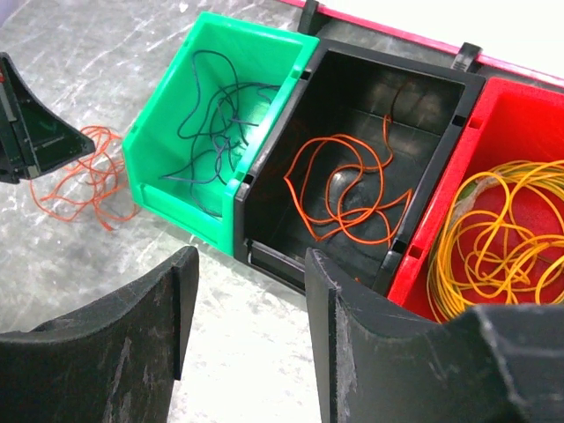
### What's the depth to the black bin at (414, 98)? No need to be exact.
about 29 centimetres

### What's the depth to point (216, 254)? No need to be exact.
about 35 centimetres

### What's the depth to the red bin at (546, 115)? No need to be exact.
about 24 centimetres

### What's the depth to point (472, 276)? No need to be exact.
about 28 centimetres

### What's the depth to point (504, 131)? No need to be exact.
about 27 centimetres

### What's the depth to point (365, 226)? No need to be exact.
about 32 centimetres

